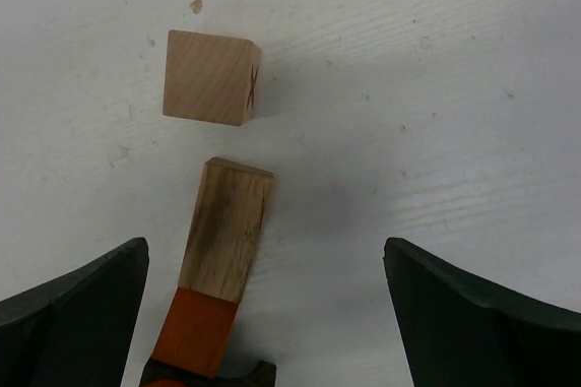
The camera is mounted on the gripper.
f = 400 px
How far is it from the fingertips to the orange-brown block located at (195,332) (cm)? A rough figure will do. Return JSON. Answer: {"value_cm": 6}
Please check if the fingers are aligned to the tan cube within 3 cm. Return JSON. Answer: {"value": false}
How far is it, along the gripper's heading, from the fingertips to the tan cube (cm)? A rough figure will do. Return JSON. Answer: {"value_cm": 4}
